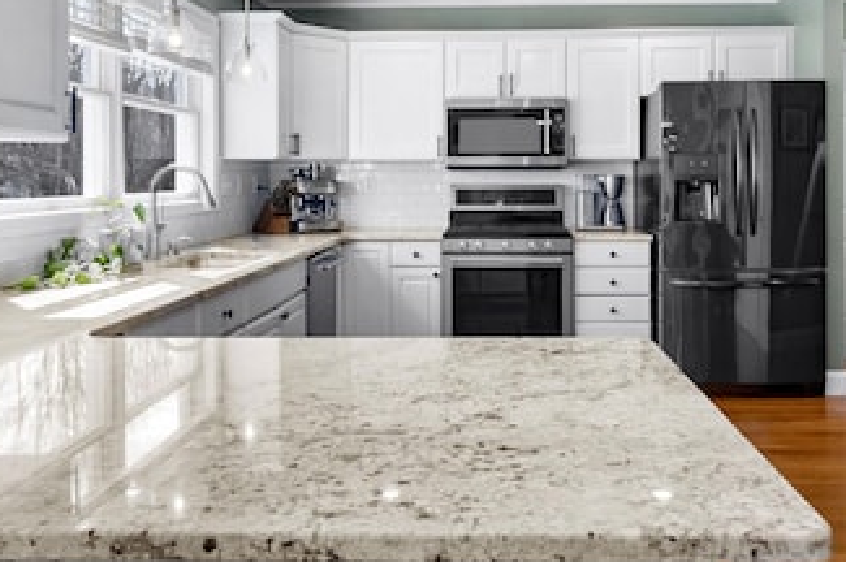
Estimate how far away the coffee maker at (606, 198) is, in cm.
552.7
